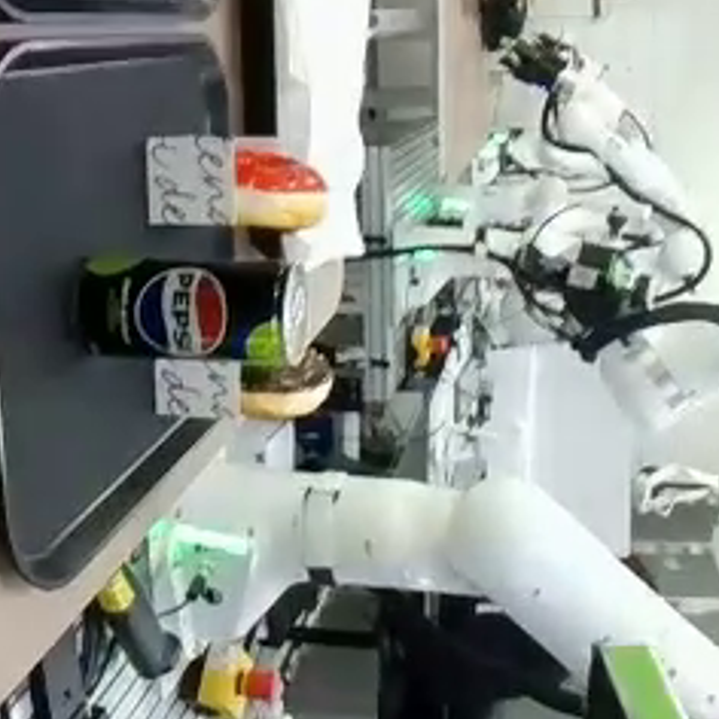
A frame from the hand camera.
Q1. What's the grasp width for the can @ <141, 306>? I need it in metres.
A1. Around 0.045 m across.

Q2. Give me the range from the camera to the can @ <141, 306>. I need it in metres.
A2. Its depth is about 0.541 m.

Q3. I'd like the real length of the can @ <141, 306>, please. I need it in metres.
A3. That's around 0.116 m.

